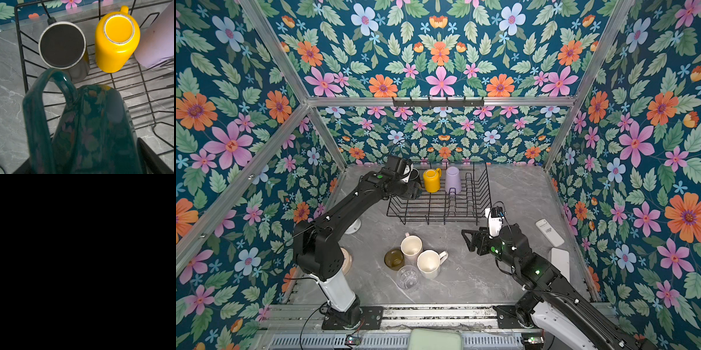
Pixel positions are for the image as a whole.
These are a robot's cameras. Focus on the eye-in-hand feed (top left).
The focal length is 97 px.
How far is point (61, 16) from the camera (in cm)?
30.8
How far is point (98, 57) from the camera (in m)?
0.20
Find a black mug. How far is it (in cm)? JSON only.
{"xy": [62, 45], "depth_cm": 16.0}
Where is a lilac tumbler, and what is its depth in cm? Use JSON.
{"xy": [173, 34], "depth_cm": 15.4}
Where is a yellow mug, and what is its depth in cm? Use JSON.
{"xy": [117, 45], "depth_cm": 15.6}
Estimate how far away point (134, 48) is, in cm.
16.8
